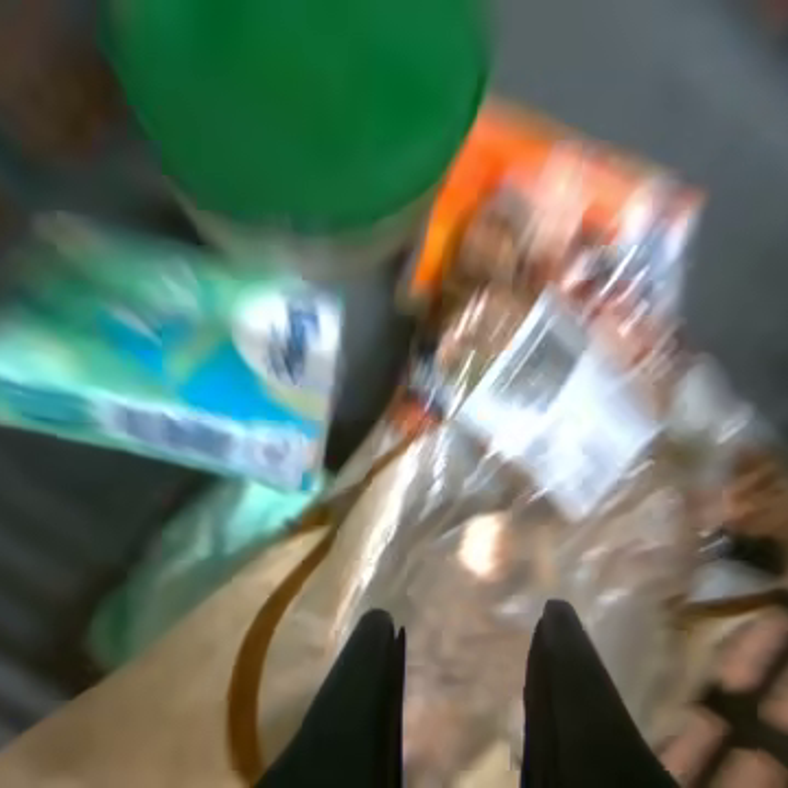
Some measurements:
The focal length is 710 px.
Would the gripper have to move left or right to meet the round green lid at 298,99?
A: right
B: left
B
I need the offset from my fingertips to the teal rectangular box at 147,360 along my own left/right, up/down and forward/back axes.
A: right: 67 millimetres, up: 9 millimetres, forward: 77 millimetres
B: left: 67 millimetres, up: 9 millimetres, forward: 77 millimetres
B
how far do the fingers have to go forward to get to the tan paper-like bag at 180,701
A: 37 millimetres
B: 22 millimetres
A
